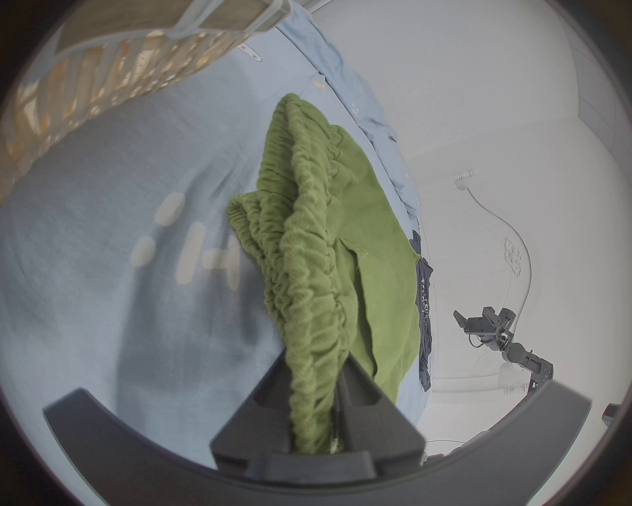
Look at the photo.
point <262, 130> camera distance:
4.5 inches.
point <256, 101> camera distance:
4.4 inches.
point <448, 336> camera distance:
28.1 inches.
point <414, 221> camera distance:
36.7 inches.
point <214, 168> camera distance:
3.1 inches.
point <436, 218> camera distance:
40.0 inches.
